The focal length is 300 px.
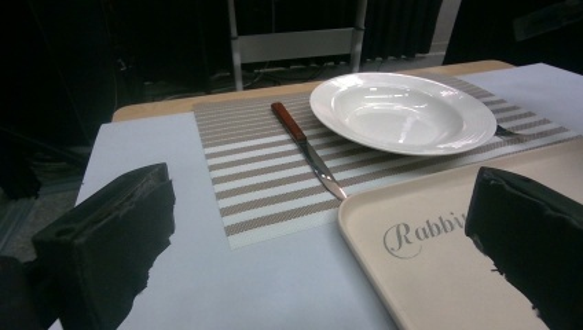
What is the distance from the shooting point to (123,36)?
5.009 feet

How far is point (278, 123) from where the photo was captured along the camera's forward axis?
0.391 metres

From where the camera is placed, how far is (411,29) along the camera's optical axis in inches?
95.06

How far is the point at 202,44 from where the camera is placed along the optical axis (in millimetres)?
1532

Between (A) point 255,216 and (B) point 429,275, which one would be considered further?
(A) point 255,216

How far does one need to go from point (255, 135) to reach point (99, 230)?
31.0 centimetres

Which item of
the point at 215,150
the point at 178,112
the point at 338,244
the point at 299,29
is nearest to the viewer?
the point at 338,244

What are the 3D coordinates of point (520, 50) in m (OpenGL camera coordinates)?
(0.870, 0.439, -1.127)

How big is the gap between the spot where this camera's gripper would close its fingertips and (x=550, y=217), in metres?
0.068

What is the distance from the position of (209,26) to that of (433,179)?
205.3 centimetres

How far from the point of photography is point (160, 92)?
192.4 centimetres

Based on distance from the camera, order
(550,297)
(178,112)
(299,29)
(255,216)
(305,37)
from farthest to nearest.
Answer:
(299,29)
(305,37)
(178,112)
(255,216)
(550,297)

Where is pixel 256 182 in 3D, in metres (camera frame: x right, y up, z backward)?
(-0.035, -0.017, -0.298)

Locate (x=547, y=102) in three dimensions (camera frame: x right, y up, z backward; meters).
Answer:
(0.391, 0.096, -0.452)

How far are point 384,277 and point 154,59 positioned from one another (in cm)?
185.0

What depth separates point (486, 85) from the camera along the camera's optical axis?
502mm

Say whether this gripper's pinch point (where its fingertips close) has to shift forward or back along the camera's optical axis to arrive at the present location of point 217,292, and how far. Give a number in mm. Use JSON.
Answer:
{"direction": "forward", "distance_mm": 92}

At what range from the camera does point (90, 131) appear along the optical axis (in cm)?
138.0

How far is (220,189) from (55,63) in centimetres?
134.0

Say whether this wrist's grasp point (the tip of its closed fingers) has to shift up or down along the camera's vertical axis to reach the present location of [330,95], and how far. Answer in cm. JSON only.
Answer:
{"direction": "up", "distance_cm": 9.9}

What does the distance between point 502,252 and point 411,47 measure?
110.17 inches

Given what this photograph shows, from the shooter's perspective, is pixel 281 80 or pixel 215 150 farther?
pixel 281 80

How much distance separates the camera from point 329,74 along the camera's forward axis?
2.209 meters

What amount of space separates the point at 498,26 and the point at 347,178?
52.69 inches

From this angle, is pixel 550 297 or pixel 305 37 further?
pixel 305 37

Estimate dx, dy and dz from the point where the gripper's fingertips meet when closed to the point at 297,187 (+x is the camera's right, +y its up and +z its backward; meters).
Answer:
(-0.004, -0.014, -0.177)

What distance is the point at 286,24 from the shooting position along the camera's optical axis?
1972mm
